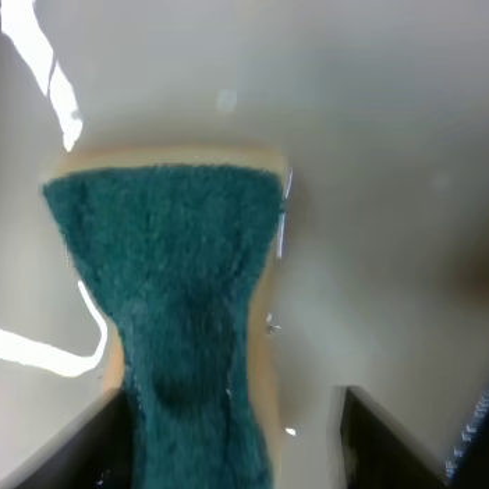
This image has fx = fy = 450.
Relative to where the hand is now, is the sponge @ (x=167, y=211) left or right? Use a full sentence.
To line up with the sponge @ (x=167, y=211), the gripper must shift left.
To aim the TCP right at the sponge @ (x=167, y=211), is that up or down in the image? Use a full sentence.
Judging by the wrist camera, the tool tip reaches alignment with the sponge @ (x=167, y=211) by moving up.
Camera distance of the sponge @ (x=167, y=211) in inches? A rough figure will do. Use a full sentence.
The camera's distance to the sponge @ (x=167, y=211) comes out to 4 in.
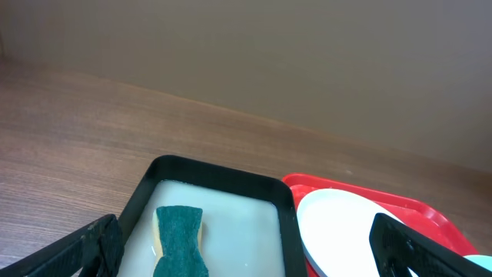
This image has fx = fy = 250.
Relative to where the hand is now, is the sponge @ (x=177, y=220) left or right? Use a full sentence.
To line up with the sponge @ (x=177, y=220), the gripper must shift left.
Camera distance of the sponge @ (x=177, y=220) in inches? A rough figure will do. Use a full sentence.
The camera's distance to the sponge @ (x=177, y=220) comes out to 10 in.
